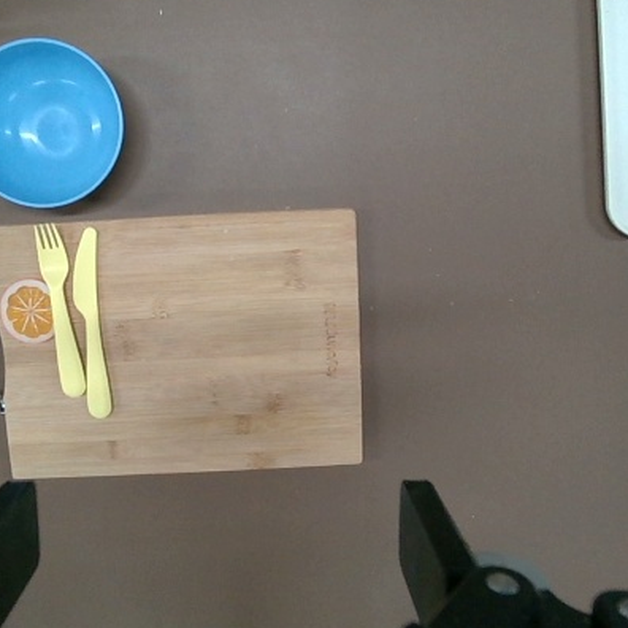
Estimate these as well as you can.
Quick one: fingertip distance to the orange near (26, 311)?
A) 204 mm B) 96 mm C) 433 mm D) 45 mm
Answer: C
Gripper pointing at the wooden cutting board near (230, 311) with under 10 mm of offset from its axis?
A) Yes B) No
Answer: B
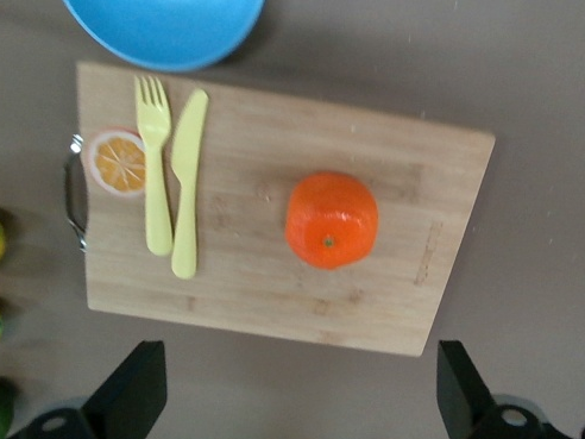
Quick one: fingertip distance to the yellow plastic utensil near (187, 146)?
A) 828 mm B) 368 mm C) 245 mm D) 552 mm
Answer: C
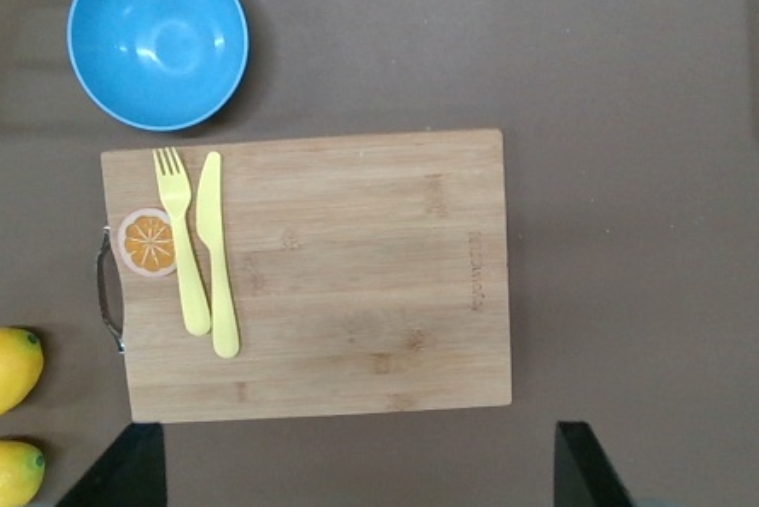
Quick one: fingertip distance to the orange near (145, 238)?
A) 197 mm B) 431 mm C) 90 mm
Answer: B
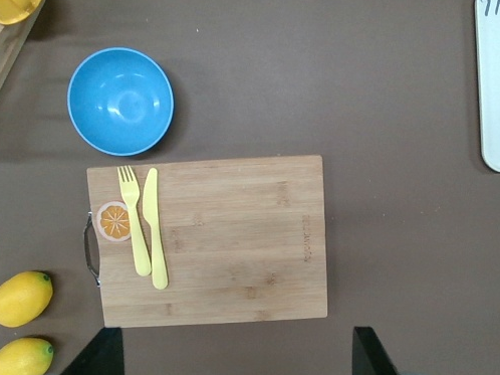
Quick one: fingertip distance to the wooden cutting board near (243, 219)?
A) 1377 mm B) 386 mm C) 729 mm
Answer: B
